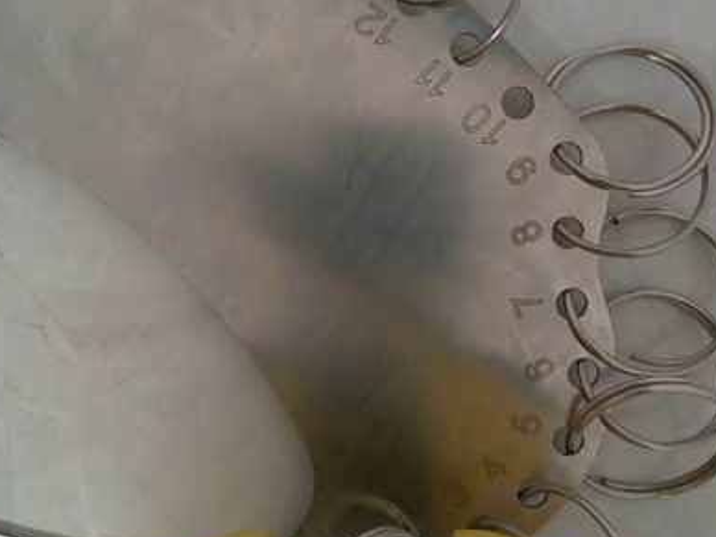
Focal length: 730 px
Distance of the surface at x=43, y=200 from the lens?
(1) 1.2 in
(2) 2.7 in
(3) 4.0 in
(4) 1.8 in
3
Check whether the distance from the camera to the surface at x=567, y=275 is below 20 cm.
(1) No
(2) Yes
2
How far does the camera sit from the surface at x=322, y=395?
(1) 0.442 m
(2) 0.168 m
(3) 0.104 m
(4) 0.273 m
3
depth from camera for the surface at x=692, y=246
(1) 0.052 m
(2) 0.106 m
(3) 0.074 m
2
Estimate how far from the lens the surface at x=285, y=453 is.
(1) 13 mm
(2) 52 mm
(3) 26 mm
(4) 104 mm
4
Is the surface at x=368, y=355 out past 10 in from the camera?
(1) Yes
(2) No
2
